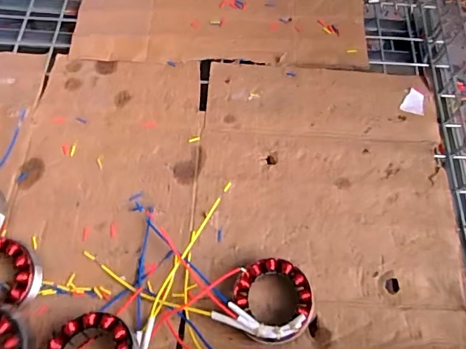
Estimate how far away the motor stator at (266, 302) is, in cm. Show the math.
Edge pixels: (211, 313), (313, 313)
True size ≈ 11.4 cm
Apparent size = 313 - 211 = 102 px
Focal length ≈ 430 px
Distance = focal length × true size / apparent size = 430 × 11.4 / 102 = 48.1 cm
